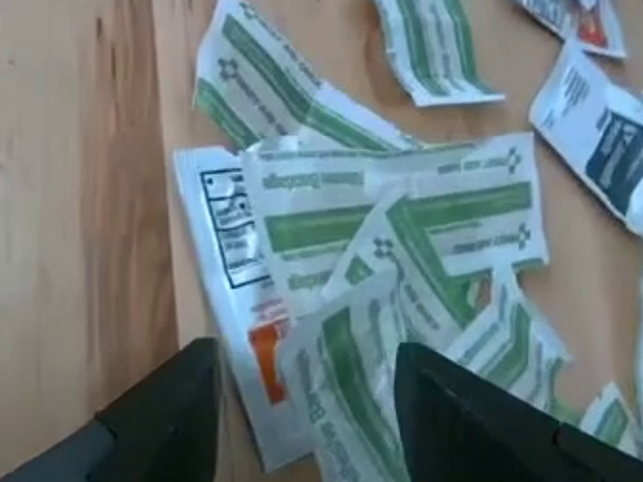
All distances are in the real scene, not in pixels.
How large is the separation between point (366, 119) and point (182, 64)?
4.6 cm

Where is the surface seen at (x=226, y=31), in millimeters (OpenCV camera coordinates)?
(-20, -44, 133)

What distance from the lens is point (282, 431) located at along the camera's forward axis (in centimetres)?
11.2

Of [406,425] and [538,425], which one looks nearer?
[538,425]

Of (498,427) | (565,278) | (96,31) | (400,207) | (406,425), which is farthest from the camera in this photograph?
(565,278)

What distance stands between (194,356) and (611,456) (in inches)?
2.27

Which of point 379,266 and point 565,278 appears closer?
point 379,266

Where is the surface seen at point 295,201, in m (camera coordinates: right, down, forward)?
(-0.006, -0.008, 0.129)

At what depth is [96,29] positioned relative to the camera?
0.119 meters

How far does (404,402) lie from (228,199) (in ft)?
0.167

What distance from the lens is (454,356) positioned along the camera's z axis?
0.456ft

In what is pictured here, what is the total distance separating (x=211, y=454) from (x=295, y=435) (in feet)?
0.081

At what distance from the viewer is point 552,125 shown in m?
0.195

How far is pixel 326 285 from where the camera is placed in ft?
0.414

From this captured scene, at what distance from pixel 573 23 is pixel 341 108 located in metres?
0.117

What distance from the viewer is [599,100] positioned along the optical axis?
21.5cm

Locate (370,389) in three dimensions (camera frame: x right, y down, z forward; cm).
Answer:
(0.9, 2.9, 12.2)

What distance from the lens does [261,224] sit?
0.403 ft

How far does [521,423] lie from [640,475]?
14mm

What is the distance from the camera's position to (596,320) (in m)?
0.177

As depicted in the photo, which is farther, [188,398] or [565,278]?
[565,278]

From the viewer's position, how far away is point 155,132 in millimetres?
119

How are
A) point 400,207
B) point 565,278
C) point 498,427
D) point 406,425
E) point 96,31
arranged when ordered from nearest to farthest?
point 498,427, point 406,425, point 96,31, point 400,207, point 565,278
